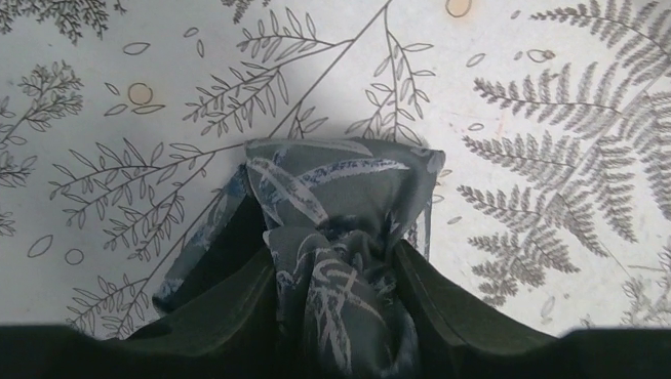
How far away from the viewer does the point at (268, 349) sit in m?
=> 0.105m
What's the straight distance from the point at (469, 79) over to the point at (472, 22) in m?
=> 0.019m
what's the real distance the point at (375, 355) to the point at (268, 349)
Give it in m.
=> 0.026m
